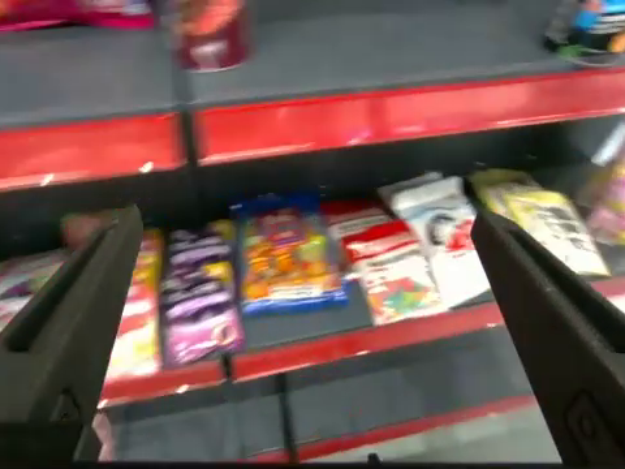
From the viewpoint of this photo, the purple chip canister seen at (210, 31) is 32.5 cm away.
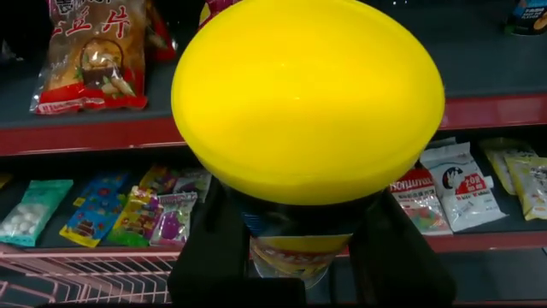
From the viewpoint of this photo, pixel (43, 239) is 76.5 cm away.
